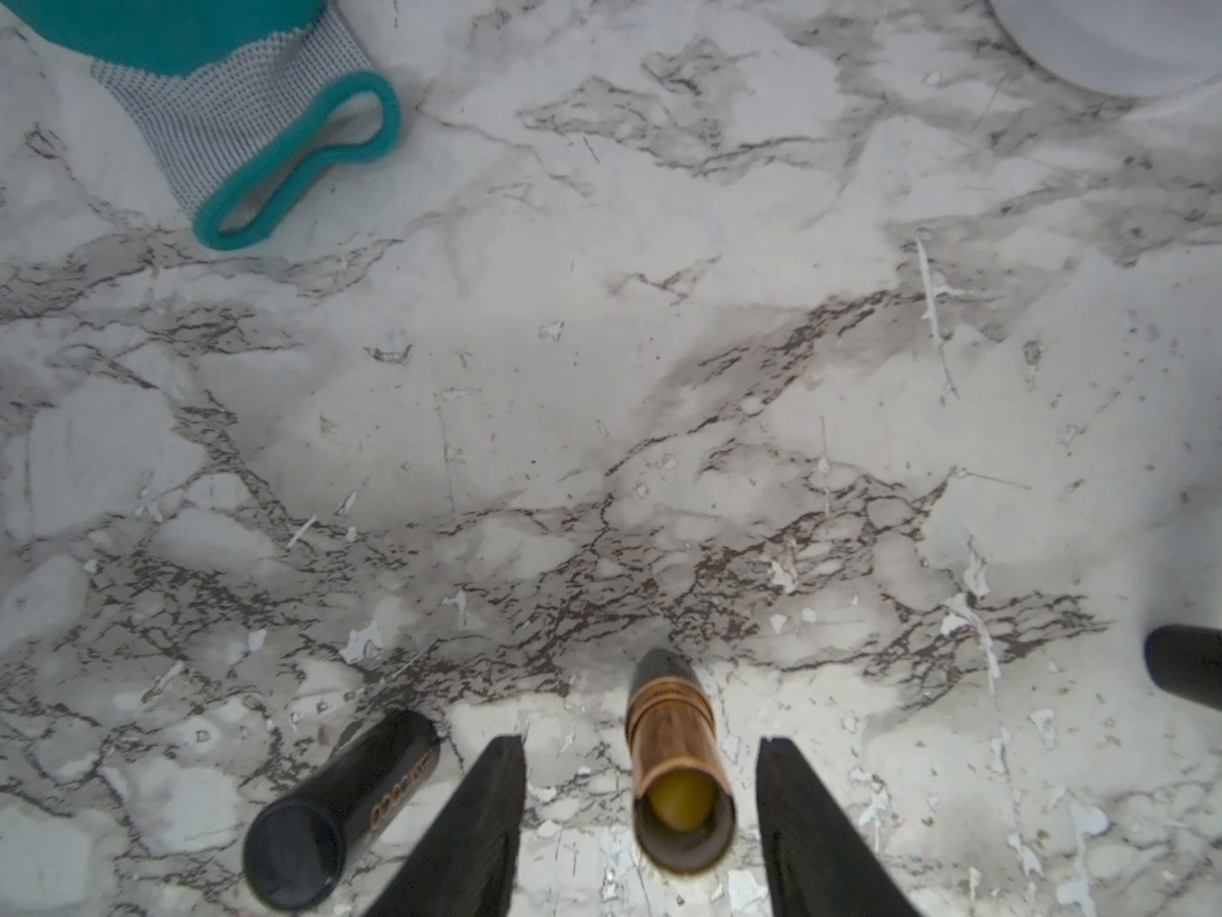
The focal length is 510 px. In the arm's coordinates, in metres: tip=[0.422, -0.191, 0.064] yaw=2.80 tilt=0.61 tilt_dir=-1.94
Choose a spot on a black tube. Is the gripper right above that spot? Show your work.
Black tube: at (315, 829)
Spot straight below the gripper: (635, 758)
Offset right in the picture ≈ -0.063 m
Offset up in the picture ≈ -0.015 m
Picture right, in the arm's axes = (cos(yaw), sin(yaw)) = (cos(2.80), sin(2.80)) = (-0.942, 0.335)
Picture up, in the arm's axes = (-sin(yaw), cos(yaw)) = (-0.335, -0.942)
Move = offset right × picture right + offset up × picture up = -0.063 × (-0.942, 0.335) + (-0.015) × (-0.335, -0.942) = (0.064, -0.007) m
Target = tip + move = (0.422, -0.191) + (0.064, -0.007) = (0.486, -0.198) m
Distance to move = √(0.064² + (-0.007)²) = 0.064 m
Lined up (within 0.02 m)? 0.064 ≥ 0.02, so no
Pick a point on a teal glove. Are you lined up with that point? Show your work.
Teal glove: at (243, 84)
Spot straight below the gripper: (635, 758)
Offset right in the picture ≈ -0.117 m
Offset up in the picture ≈ 0.164 m
Picture right, in the arm's axes = (cos(yaw), sin(yaw)) = (cos(2.80), sin(2.80)) = (-0.942, 0.335)
Picture up, in the arm's axes = (-sin(yaw), cos(yaw)) = (-0.335, -0.942)
Move = offset right × picture right + offset up × picture up = -0.117 × (-0.942, 0.335) + 0.164 × (-0.335, -0.942) = (0.055, -0.194) m
Target = tip + move = (0.422, -0.191) + (0.055, -0.194) = (0.477, -0.385) m
Distance to move = √(0.055² + (-0.194)²) = 0.202 m
Lined up (within 0.02 m)? 0.202 ≥ 0.02, so no
